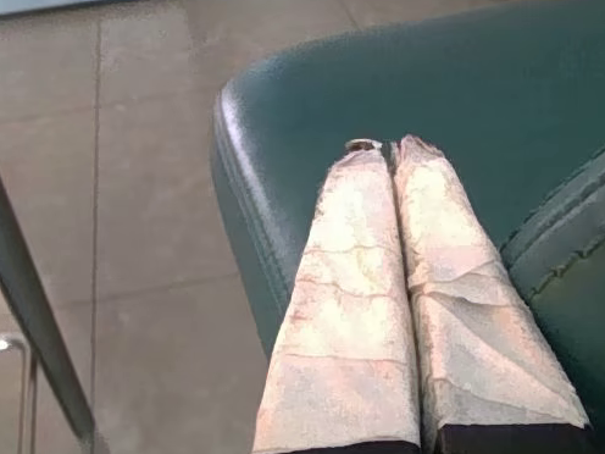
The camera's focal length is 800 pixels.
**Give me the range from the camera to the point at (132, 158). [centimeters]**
About 152.7 cm.

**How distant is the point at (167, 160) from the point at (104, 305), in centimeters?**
About 39.2 cm.

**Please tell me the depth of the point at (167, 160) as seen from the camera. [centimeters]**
About 151.2 cm.

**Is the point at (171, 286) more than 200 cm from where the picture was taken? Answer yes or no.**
No.

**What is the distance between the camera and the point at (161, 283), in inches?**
About 48.9 in.

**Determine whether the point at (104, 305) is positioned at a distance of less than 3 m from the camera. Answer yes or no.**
Yes.

